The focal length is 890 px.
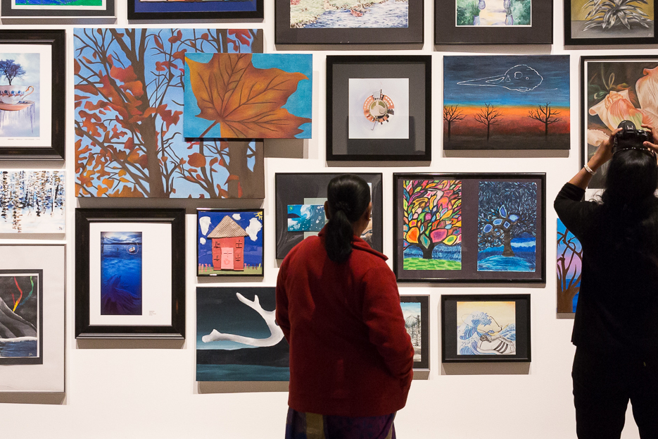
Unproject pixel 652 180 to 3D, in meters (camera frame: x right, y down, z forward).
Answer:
(1.16, -0.14, 3.34)

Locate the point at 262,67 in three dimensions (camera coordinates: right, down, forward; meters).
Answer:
(-0.37, -0.82, 4.88)

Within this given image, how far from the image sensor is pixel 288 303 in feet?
10.7

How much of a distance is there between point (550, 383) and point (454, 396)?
0.53m

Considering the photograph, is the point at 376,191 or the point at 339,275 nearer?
the point at 339,275

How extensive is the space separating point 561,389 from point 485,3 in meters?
2.15

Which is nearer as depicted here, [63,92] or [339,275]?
[339,275]

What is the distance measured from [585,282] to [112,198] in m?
2.60

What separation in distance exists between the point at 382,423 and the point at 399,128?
2.16 m

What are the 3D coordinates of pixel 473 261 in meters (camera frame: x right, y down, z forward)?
(0.78, 0.24, 4.98)

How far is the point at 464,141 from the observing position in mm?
4991

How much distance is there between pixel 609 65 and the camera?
5.02 m

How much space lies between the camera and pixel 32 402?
484cm

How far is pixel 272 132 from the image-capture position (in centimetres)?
486

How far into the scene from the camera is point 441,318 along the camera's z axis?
16.3ft

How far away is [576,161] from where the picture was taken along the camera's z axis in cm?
502

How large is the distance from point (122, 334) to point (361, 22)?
216cm

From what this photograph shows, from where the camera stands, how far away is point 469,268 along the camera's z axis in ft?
16.3

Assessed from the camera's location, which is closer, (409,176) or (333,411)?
(333,411)

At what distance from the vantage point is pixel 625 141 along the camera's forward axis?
11.0ft

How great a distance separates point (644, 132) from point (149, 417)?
117 inches
